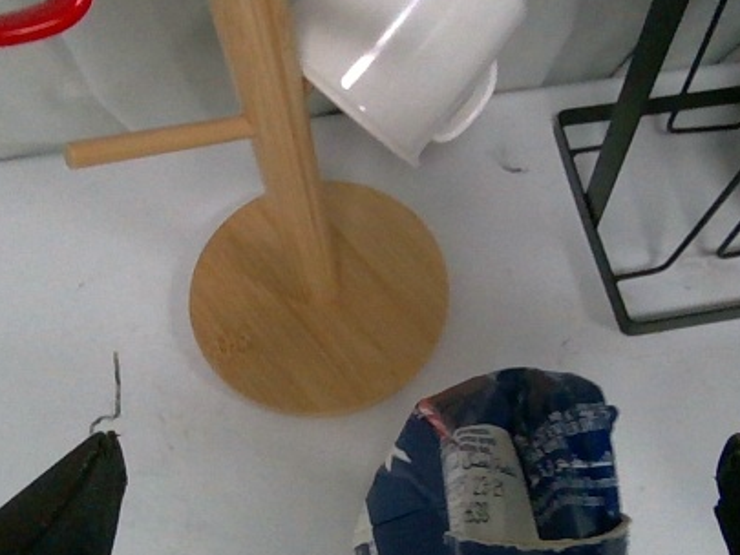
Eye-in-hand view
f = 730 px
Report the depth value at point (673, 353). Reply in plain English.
By my estimate, point (673, 353) is 13.5 in from the camera.
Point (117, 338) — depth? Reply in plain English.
Measured from the camera, point (117, 338) is 14.1 in away.
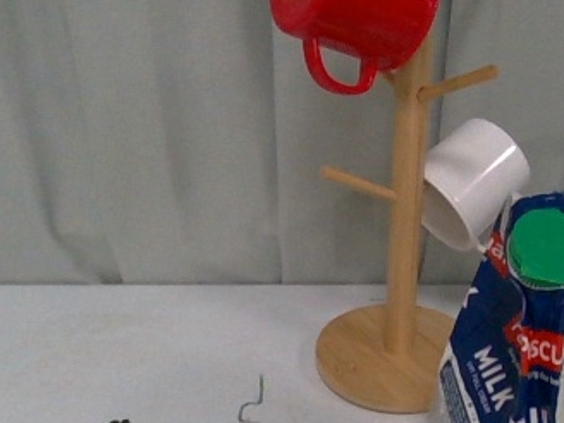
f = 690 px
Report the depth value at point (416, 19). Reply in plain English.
By my estimate, point (416, 19) is 14.6 in from the camera.
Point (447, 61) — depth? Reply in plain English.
Measured from the camera, point (447, 61) is 19.3 in away.
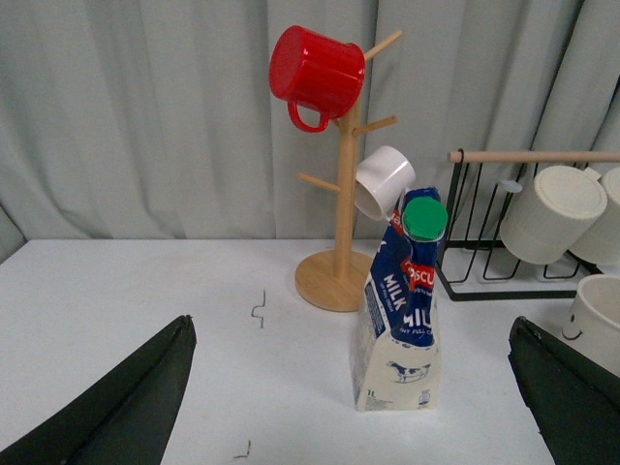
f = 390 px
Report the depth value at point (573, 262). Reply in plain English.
By my estimate, point (573, 262) is 21.6 in from the camera.
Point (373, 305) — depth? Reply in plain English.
Measured from the camera, point (373, 305) is 13.5 in away.
